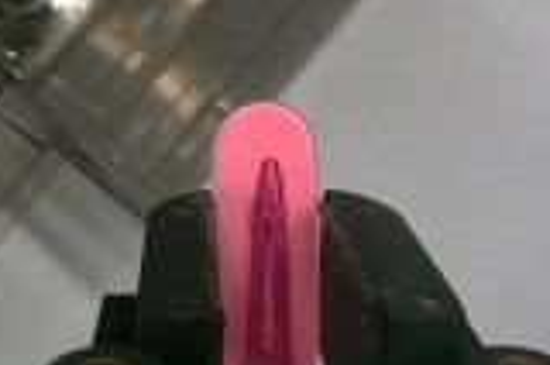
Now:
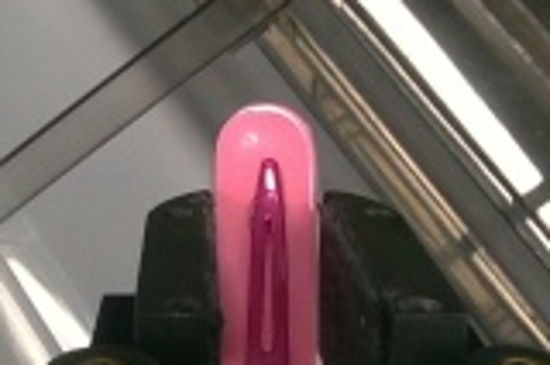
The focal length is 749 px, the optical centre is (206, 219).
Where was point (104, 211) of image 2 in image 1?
out of view
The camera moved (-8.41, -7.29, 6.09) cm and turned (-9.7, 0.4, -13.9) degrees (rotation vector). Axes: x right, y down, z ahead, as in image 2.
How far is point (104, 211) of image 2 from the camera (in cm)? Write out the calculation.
Same point in image 1: out of view, so can't triangulate
Estimated depth: about 19.4 cm
